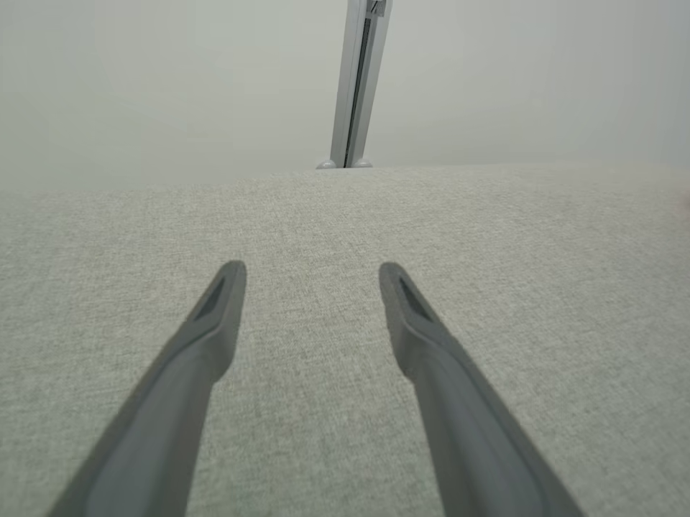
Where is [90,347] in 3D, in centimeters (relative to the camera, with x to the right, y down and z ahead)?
(-10.6, 3.7, 14.1)

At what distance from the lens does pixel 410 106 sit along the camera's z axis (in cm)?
61.5

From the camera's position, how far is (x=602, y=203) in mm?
317

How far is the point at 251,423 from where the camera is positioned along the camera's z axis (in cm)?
12.6

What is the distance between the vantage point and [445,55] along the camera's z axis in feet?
1.892

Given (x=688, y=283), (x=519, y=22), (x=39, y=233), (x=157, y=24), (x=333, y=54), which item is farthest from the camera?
(x=519, y=22)

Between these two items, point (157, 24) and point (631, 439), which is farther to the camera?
point (157, 24)

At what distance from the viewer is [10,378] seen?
0.412 feet

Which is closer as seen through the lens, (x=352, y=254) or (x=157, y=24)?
(x=352, y=254)

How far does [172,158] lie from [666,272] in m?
0.598

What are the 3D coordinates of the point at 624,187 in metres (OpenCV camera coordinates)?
(0.286, -0.073, 0.368)

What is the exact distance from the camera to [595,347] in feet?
0.574

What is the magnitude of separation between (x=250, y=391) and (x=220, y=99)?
499 mm

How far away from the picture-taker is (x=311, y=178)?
311mm

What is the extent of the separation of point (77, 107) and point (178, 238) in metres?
0.422

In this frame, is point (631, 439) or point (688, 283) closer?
point (631, 439)

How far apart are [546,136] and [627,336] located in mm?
693

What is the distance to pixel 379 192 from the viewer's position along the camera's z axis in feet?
0.954

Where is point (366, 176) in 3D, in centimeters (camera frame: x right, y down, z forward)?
(2.0, -7.6, 32.6)

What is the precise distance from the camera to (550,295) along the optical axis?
7.94 inches

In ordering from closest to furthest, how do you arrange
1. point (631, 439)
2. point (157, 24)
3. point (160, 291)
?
point (631, 439) < point (160, 291) < point (157, 24)

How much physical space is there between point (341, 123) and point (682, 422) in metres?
0.558

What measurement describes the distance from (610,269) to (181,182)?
57.1 centimetres
